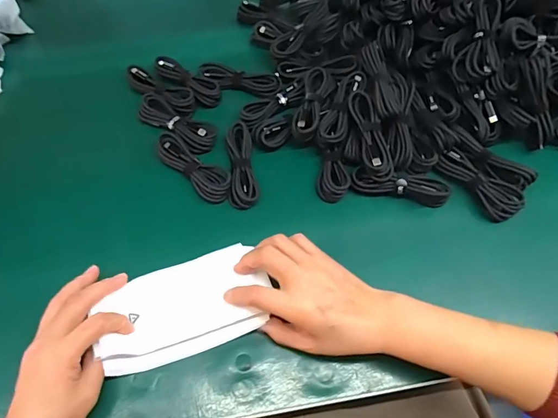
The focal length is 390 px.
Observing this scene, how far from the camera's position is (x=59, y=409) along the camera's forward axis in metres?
0.29

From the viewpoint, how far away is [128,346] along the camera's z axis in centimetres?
34.5

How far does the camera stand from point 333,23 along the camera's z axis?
0.52m

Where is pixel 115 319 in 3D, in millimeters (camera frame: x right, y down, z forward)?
(-141, 95, 326)

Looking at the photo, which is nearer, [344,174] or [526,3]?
[344,174]

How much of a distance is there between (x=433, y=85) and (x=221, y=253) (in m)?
0.35

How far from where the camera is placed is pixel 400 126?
477mm

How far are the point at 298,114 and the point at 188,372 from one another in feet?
1.01

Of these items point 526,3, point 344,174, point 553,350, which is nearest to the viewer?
point 553,350

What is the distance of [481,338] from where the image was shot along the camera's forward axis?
33.9cm

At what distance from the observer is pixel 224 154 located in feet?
1.61

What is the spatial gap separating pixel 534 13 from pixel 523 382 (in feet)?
1.52

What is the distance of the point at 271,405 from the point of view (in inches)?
13.90

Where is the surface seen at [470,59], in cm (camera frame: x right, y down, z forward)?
(22.9, -18.0, 49.0)

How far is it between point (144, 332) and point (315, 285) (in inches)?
6.55

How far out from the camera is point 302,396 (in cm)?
35.9

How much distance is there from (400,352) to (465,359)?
51 millimetres

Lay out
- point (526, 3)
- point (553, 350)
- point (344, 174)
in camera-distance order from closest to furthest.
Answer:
1. point (553, 350)
2. point (344, 174)
3. point (526, 3)

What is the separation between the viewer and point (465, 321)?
0.35m

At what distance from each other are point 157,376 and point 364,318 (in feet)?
0.64

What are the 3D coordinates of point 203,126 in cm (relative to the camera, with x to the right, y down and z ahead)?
(-9.5, -10.3, 48.3)

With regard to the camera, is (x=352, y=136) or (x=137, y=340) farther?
(x=352, y=136)

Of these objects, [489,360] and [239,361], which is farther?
[239,361]
